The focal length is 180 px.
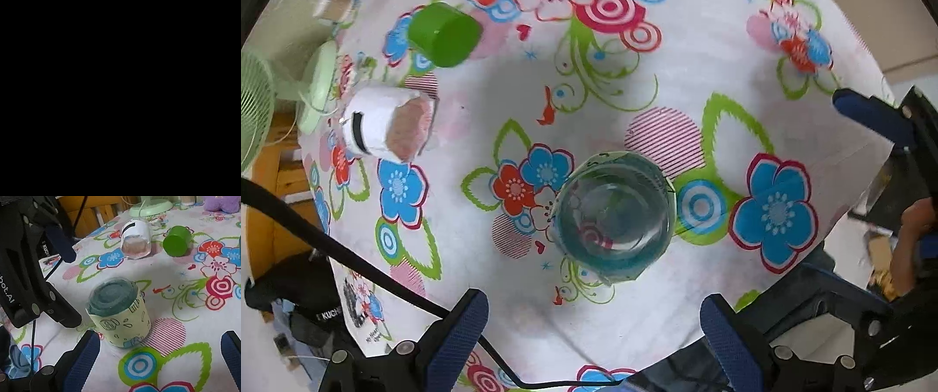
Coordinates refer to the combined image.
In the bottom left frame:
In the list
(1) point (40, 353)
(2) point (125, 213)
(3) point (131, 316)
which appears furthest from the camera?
(2) point (125, 213)

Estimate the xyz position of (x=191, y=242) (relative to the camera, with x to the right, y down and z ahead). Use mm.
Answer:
(152, -113, 360)

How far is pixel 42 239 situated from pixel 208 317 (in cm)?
103.2

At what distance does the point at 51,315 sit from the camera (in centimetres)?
12.8

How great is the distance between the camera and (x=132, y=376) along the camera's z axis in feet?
0.623

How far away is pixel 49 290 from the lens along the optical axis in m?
0.123

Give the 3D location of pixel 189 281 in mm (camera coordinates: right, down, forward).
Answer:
(110, -21, 276)

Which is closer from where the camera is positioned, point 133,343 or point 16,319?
point 16,319

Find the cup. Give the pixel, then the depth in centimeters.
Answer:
(119, 314), 18.3 centimeters

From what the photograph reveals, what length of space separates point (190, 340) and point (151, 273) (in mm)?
156

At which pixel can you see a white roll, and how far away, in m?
(136, 240), 0.334 m

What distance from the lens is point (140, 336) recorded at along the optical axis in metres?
0.211

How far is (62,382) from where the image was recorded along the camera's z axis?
0.073 metres

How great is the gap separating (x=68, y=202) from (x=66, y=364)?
1.113 m

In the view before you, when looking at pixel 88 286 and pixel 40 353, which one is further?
pixel 88 286

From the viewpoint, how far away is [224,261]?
28.1 centimetres

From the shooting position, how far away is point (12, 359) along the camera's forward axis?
599 millimetres

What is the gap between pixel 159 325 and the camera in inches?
9.12

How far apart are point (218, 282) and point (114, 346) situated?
0.182 metres
